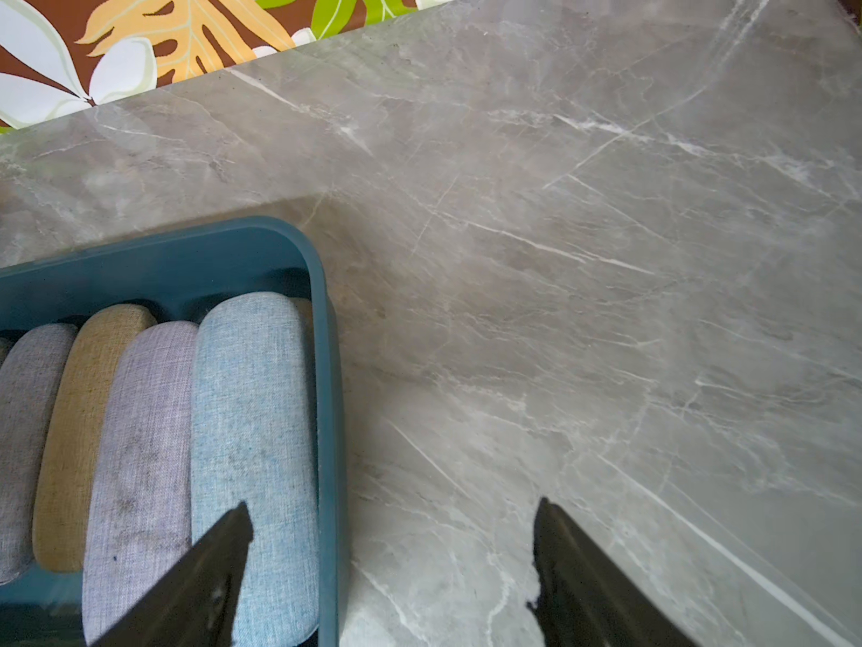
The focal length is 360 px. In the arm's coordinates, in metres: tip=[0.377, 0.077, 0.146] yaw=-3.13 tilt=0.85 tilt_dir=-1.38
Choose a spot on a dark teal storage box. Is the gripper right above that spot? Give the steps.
Dark teal storage box: pixel (182, 270)
Where the gripper would land: (430, 499)
Error right in the picture ≈ -0.158 m
Error up in the picture ≈ 0.133 m
Picture right, in the arm's axes = (cos(yaw), sin(yaw)) = (cos(-3.13), sin(-3.13)) = (-1.000, -0.012)
Picture up, in the arm's axes = (-sin(yaw), cos(yaw)) = (0.012, -1.000)
Move = error right × picture right + error up × picture up = -0.158 × (-1.000, -0.012) + 0.133 × (0.012, -1.000) = (0.160, -0.131) m
Target = tip + move = (0.377, 0.077) + (0.160, -0.131) = (0.537, -0.054) m
Distance to move = √(0.160² + (-0.131)²) = 0.207 m
Lined up (within 0.02 m)? 0.207 ≥ 0.02, so no
